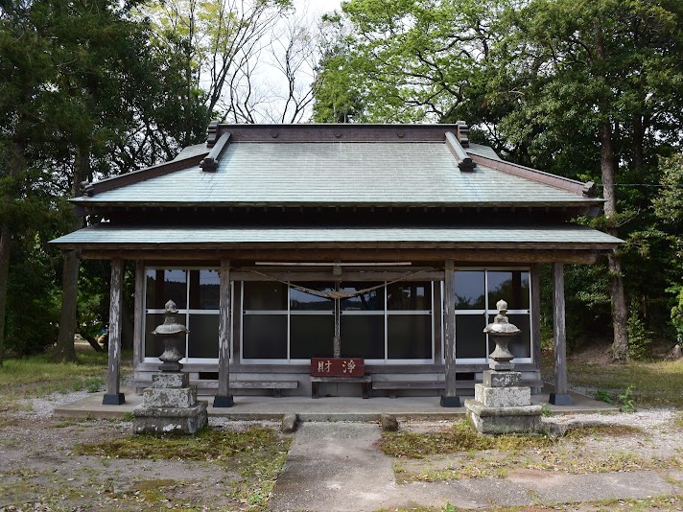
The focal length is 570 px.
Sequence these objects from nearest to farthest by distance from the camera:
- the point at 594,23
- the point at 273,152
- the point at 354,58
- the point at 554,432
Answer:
1. the point at 554,432
2. the point at 273,152
3. the point at 594,23
4. the point at 354,58

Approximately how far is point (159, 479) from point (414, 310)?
254 inches

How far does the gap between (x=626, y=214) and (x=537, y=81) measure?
19.7ft

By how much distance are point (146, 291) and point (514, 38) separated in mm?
17063

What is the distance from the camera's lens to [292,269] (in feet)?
37.0

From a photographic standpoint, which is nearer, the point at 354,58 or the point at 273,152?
the point at 273,152

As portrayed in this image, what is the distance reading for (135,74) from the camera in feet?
75.5

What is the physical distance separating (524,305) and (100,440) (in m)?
8.17

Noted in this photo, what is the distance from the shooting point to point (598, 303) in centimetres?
2114

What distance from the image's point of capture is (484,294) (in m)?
11.6

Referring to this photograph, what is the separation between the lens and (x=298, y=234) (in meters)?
10.4

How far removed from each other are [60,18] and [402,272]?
42.0 feet

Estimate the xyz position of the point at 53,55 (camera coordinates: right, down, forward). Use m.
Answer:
(-7.82, -5.45, 15.51)

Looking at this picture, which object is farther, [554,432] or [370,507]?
[554,432]

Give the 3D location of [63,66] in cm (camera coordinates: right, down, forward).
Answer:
(-833, -568, 1714)

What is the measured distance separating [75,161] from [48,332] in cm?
660

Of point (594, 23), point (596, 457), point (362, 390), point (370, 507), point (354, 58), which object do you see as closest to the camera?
point (370, 507)

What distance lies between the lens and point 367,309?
1171 centimetres

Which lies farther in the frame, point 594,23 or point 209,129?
point 594,23

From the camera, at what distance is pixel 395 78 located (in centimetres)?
2759

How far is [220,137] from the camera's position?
14.7 metres

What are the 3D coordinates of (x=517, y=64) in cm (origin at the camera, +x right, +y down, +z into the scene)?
(701, -762, 2263)

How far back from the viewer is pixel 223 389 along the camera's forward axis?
33.8 ft
